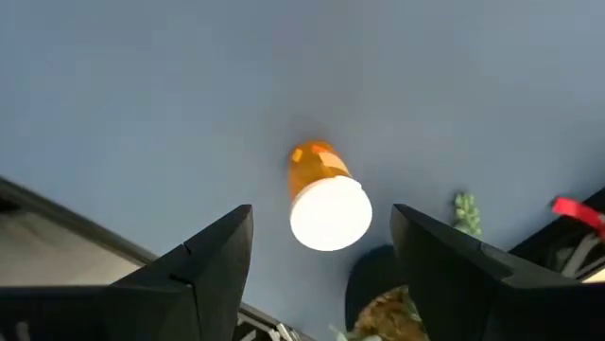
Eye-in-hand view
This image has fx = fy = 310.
How far do the fingertips need to slide left or right to match up with the white cap? Approximately 0.6 centimeters to the right.
